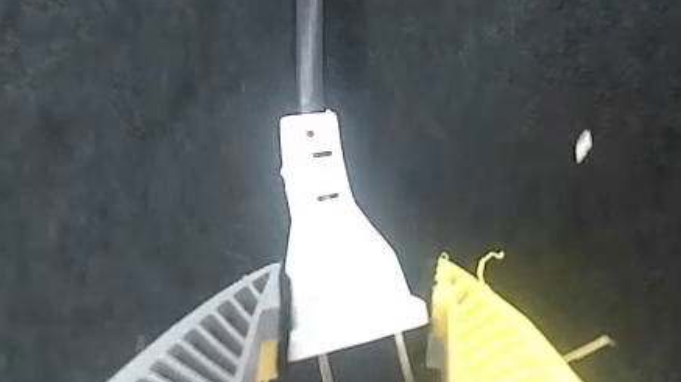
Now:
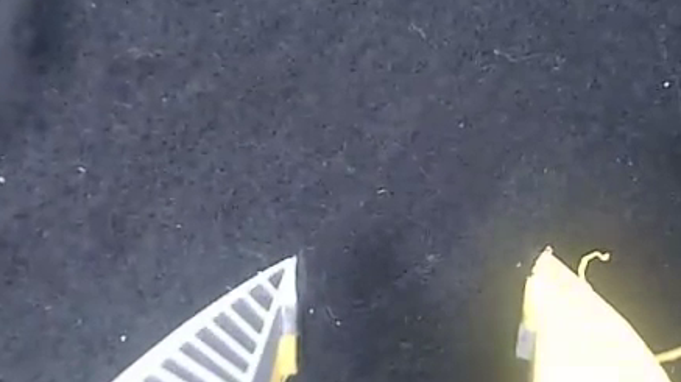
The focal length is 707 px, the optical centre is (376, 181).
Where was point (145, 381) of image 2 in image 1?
on the gripper
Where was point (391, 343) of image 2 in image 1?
out of view
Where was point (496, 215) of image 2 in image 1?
out of view
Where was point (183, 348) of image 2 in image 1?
on the gripper
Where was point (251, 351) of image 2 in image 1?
on the gripper
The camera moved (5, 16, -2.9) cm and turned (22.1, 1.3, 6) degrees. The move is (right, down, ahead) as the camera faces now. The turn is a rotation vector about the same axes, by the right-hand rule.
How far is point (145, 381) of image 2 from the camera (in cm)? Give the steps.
Match in image 1: it moves with the camera, so can't triangulate
Depth by eye: about 9.4 cm
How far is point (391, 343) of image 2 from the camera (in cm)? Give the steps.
Match in image 1: out of view, so can't triangulate
Depth by eye: about 14.1 cm
